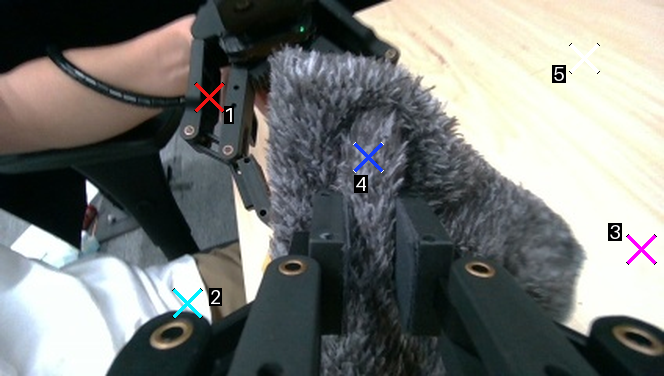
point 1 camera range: 18 cm
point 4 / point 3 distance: 23 cm
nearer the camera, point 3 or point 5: Point 3
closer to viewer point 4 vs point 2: Point 4
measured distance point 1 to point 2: 25 cm
